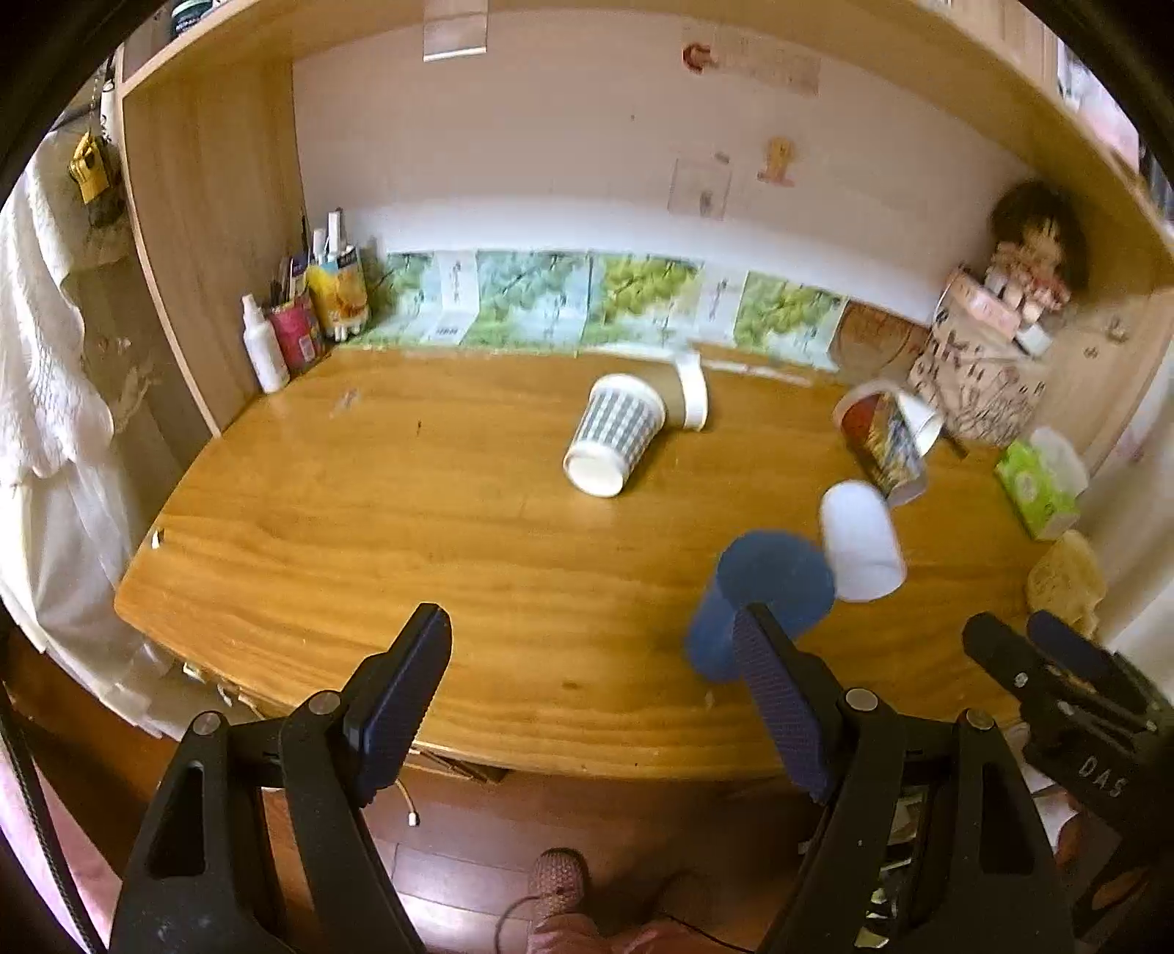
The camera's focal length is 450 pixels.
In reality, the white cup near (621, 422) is 57 millimetres wide.
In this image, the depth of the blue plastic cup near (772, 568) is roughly 221 millimetres.
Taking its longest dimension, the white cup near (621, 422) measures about 107 millimetres.
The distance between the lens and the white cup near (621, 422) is 357 millimetres.
